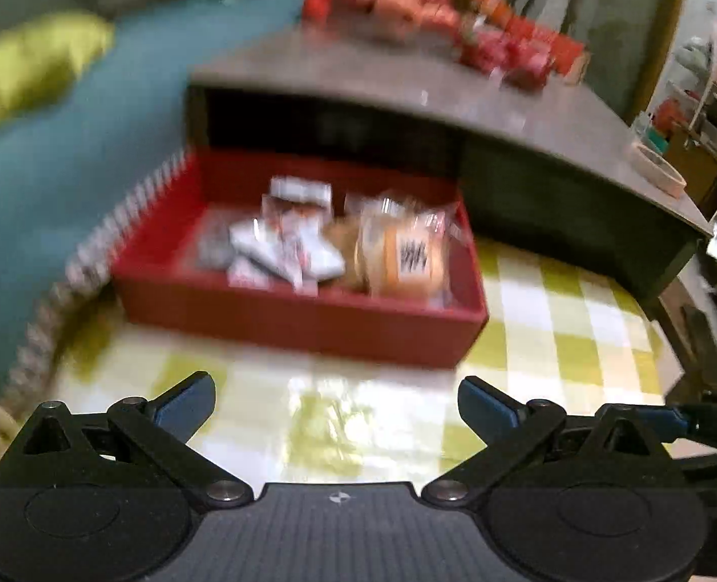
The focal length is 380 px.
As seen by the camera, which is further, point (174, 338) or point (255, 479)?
point (174, 338)

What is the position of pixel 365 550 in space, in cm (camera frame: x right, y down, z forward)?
(0.2, 3.8, 4.6)

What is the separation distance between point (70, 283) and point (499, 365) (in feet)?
1.142

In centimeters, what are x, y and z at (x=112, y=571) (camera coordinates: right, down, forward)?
(-3.3, 3.9, 3.3)

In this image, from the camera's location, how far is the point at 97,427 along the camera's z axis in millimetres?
74

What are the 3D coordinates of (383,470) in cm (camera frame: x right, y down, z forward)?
(1.9, 12.7, 24.7)

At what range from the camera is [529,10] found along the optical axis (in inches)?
105.68

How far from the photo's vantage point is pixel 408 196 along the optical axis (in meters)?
0.394

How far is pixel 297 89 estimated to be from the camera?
318 mm

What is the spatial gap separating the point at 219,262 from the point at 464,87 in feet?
1.151

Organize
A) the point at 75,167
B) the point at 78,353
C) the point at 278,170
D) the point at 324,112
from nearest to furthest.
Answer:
the point at 75,167 → the point at 78,353 → the point at 324,112 → the point at 278,170

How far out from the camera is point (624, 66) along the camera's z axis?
192.3cm

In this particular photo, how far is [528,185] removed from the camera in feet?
1.176

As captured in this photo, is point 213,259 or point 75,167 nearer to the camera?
point 75,167

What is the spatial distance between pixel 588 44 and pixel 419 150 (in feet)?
9.201

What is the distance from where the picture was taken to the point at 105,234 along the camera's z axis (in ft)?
0.833

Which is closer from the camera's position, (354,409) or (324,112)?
(354,409)

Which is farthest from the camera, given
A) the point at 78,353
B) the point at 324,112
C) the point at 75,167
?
the point at 324,112

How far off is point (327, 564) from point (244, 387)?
246 millimetres

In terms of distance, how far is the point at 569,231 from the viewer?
0.390 metres

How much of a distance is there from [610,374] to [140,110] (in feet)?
1.740

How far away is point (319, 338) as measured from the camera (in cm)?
28.2

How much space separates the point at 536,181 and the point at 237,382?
1.127 ft
